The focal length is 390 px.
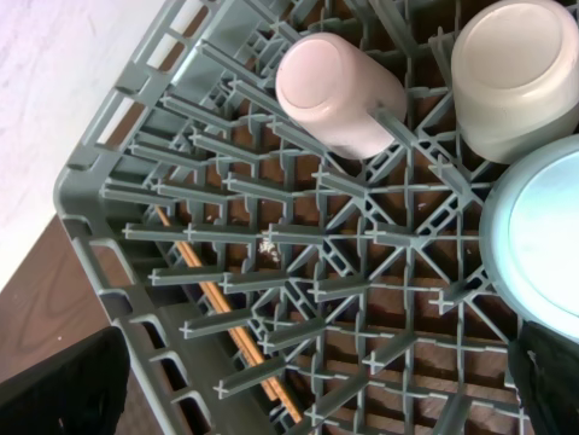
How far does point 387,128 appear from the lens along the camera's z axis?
25.3 cm

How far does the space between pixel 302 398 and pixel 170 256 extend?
19.9cm

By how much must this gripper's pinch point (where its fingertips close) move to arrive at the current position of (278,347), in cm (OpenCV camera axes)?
(-1.4, 5.9, 19.0)

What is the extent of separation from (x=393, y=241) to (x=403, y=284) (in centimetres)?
4.1

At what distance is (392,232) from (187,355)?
21.1cm

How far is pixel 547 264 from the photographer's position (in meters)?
0.179

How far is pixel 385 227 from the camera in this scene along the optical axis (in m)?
0.281

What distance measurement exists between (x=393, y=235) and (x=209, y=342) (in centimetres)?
21.1

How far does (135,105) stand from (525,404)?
432mm

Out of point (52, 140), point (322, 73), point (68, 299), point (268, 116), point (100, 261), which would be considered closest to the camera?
point (322, 73)

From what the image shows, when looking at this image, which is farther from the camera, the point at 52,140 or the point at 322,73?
the point at 52,140

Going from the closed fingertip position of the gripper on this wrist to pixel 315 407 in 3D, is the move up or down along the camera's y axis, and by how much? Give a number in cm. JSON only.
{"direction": "down", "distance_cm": 8.5}

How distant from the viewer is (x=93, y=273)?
1.170 ft

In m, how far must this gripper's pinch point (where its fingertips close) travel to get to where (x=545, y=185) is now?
0.155

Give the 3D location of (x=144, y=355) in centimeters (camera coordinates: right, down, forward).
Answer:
(-11.7, 11.2, 32.5)

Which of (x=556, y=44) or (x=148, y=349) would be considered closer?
(x=556, y=44)

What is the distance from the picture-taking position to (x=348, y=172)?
32.9 cm

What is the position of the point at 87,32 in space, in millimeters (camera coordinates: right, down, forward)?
(-211, -194, 421)

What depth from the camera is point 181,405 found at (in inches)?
13.11

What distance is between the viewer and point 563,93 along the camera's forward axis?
185 millimetres

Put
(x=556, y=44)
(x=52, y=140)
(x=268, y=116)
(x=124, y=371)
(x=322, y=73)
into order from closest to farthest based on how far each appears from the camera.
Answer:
(x=124, y=371) < (x=556, y=44) < (x=322, y=73) < (x=268, y=116) < (x=52, y=140)

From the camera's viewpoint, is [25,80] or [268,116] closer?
[268,116]

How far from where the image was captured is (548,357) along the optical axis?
7.6cm

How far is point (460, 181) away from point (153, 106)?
0.299 metres

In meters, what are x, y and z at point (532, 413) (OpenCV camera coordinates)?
(0.042, 0.034, 0.064)

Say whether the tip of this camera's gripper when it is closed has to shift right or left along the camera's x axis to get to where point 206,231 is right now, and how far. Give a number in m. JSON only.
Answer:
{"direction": "left", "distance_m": 0.075}

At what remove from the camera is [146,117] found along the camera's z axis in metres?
0.404
